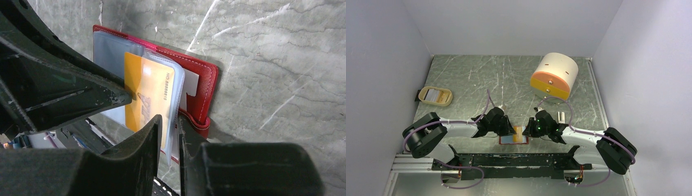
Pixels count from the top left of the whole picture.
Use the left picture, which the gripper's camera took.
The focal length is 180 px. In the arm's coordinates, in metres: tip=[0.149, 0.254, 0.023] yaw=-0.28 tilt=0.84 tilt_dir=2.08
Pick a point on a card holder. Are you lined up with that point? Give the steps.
Card holder: at (204, 82)
Going straight down, the gripper lands at: (170, 119)
Gap right in the image ≈ 0.025 m
Gap up in the image ≈ 0.033 m
Image right, in the arm's axes = (cos(yaw), sin(yaw)) = (cos(-0.28), sin(-0.28)) = (0.961, -0.276)
Image up, in the arm's axes = (-sin(yaw), cos(yaw)) = (0.276, 0.961)
Move = gap right × image right + gap up × image up = 0.025 × (0.961, -0.276) + 0.033 × (0.276, 0.961) = (0.033, 0.025) m
Target = tip + move = (0.149, 0.254) + (0.033, 0.025) = (0.182, 0.279) m
Distance to move = √(0.033² + 0.025²) = 0.041 m
Lined up (within 0.02 m)? 0.041 ≥ 0.02, so no
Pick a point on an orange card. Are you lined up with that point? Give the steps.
Orange card: at (149, 94)
Going straight down, the gripper lands at: (170, 119)
Gap right in the image ≈ -0.024 m
Gap up in the image ≈ 0.017 m
Image right, in the arm's axes = (cos(yaw), sin(yaw)) = (cos(-0.28), sin(-0.28)) = (0.961, -0.276)
Image up, in the arm's axes = (-sin(yaw), cos(yaw)) = (0.276, 0.961)
Move = gap right × image right + gap up × image up = -0.024 × (0.961, -0.276) + 0.017 × (0.276, 0.961) = (-0.018, 0.023) m
Target = tip + move = (0.149, 0.254) + (-0.018, 0.023) = (0.131, 0.277) m
Distance to move = √((-0.018)² + 0.023²) = 0.029 m
Lined up (within 0.02 m)? 0.029 ≥ 0.02, so no
